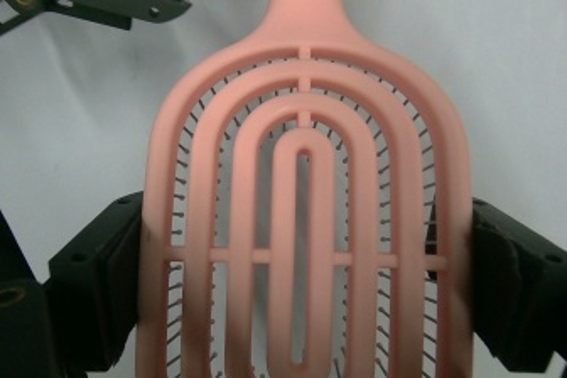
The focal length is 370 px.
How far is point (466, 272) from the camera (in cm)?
7.5
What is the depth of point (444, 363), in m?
0.07
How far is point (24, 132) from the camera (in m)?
0.15
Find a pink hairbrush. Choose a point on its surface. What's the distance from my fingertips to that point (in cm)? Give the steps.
Where the fingertips would meet: pixel (293, 223), depth ≈ 11.2 cm
Pink hairbrush: pixel (306, 105), depth ≈ 7.9 cm
Forward = object depth − fingertip depth = 7.9 − 11.2 = -3.3 cm
Right of the fingertips ≈ 0.0 cm
Down from the fingertips ≈ -2.7 cm
Total distance = √(forward² + right² + down²) = √((-3.3)² + 0.0² + (-2.7)²) = 4.3 cm
